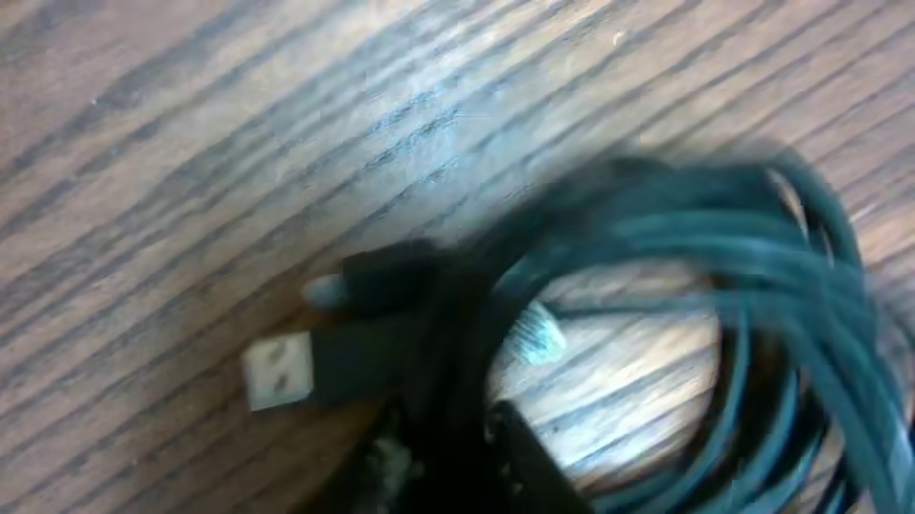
the USB plug seen at x=279, y=374 breadth: 0.016 m.
the USB plug seen at x=279, y=374 range from camera: 0.094 m.
the USB plug seen at x=279, y=374 maximum length: 0.033 m.
